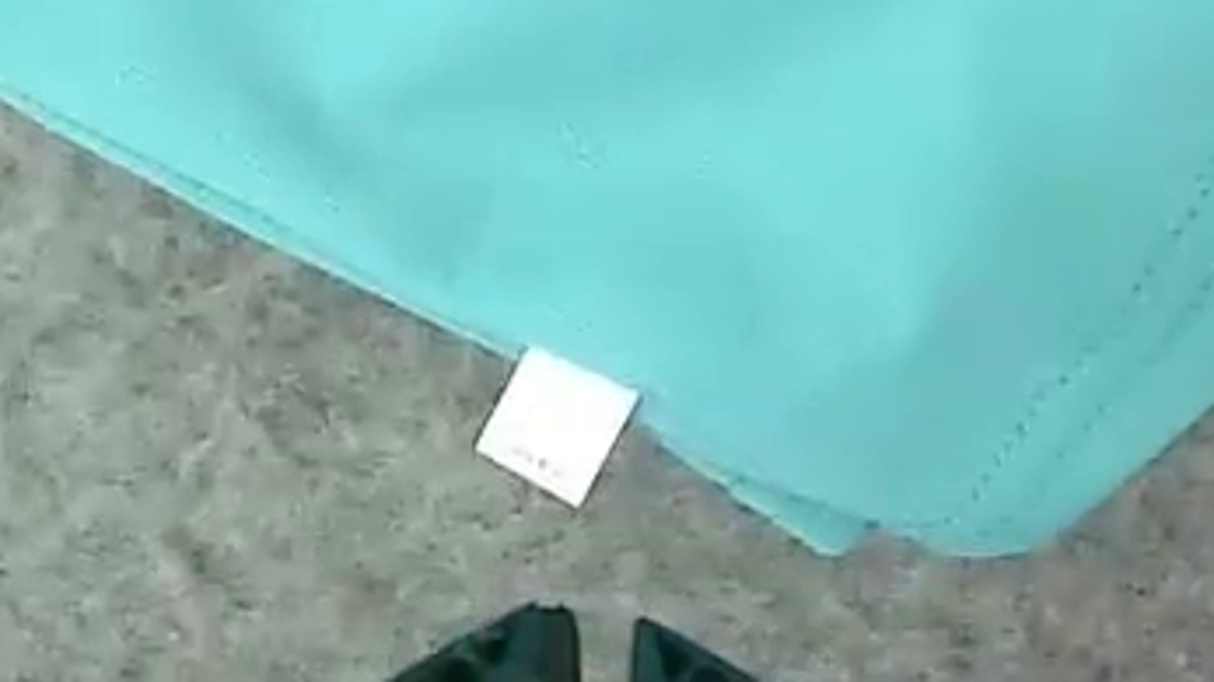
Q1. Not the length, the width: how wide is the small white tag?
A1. about 1.6 centimetres

